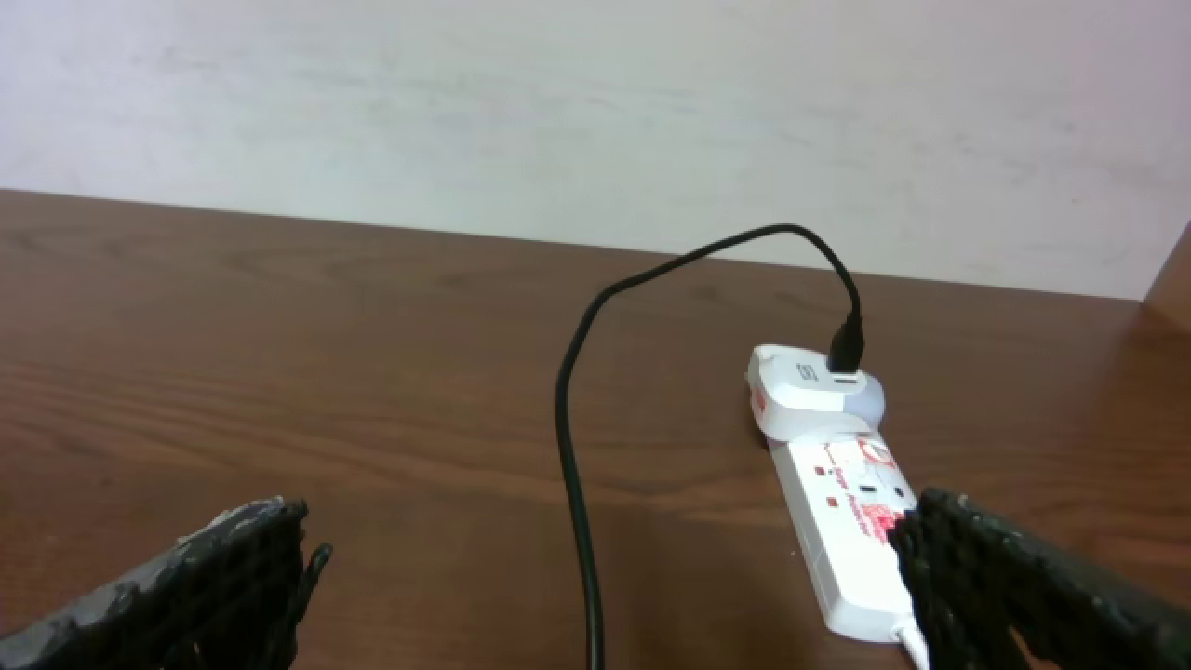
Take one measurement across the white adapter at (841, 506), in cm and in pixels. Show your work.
Real span ≈ 6.7 cm
Edges: (793, 521), (909, 486)
Apparent span = sqrt((909 - 793)^2 + (521 - 486)^2) = 121 px
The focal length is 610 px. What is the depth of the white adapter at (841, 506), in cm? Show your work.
Depth = focal length * real span / apparent span = 610 * 6.7 / 121 = 33.8 cm
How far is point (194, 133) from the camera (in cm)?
58.1
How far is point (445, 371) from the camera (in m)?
0.419
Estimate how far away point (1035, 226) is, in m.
0.595
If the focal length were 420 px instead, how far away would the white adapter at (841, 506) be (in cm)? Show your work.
Depth = focal length * real span / apparent span = 420 * 6.7 / 121 = 23.3 cm
